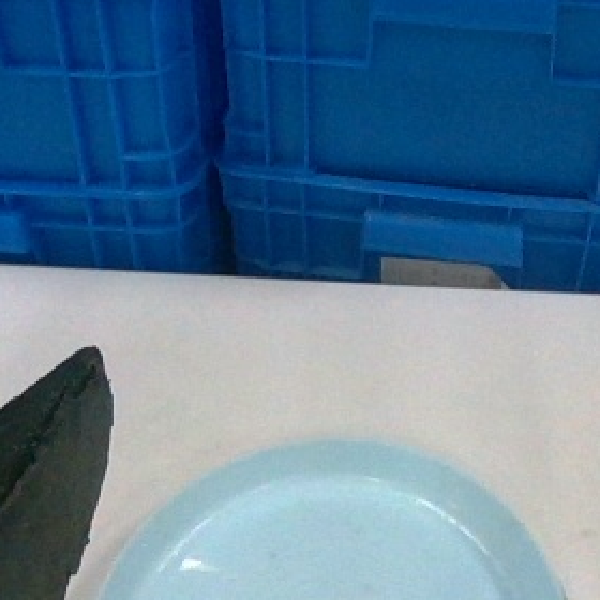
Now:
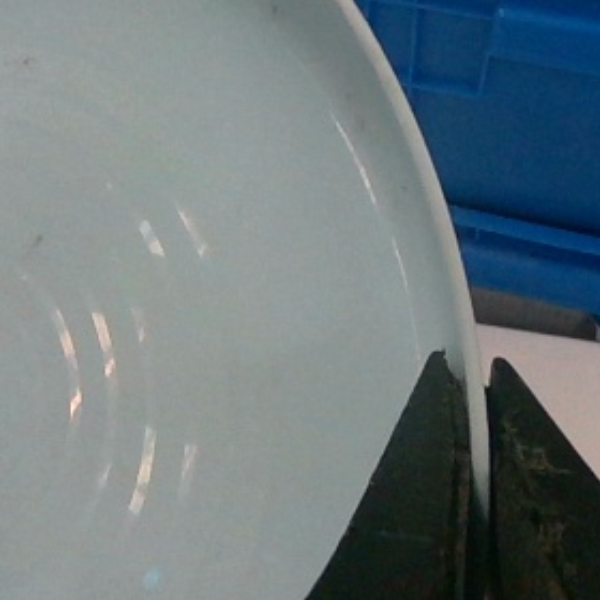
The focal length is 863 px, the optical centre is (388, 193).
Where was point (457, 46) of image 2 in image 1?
[343, 17]
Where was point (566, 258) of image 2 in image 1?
[464, 214]
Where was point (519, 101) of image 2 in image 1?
[404, 65]
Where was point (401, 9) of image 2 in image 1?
out of view
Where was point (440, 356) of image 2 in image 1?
on the gripper
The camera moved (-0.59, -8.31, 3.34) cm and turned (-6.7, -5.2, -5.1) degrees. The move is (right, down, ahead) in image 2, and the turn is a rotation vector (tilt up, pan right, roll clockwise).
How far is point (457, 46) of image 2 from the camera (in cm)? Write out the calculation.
Same point in image 1: (343, 17)
Lens distortion: small
With the camera's turn undone = (343, 17) rotated by (6.7, 5.2, 5.1) degrees = (442, -91)
Parallax in y = -91 - 46 = -137 px
Pixels from centre = -91 - 193 = -284 px
Depth = (focal length * move down - pixels from centre * move ahead) / parallax = (863 * (-8.31) - (-284) * 3.34) / (-137) = (-7171.53 - (-948.56)) / (-137) = -6222.97 / (-137) = 45.4 cm
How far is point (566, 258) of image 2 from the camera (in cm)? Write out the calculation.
Same point in image 1: (464, 214)
Lens distortion: small
With the camera's turn undone = (464, 214) rotated by (6.7, 5.2, 5.1) degrees = (547, 123)
Parallax in y = 123 - 258 = -135 px
Pixels from centre = 123 - 193 = -70 px
Depth = (focal length * move down - pixels from centre * move ahead) / parallax = (863 * (-8.31) - (-70) * 3.34) / (-135) = (-7171.53 - (-233.8)) / (-135) = -6937.73 / (-135) = 51.4 cm
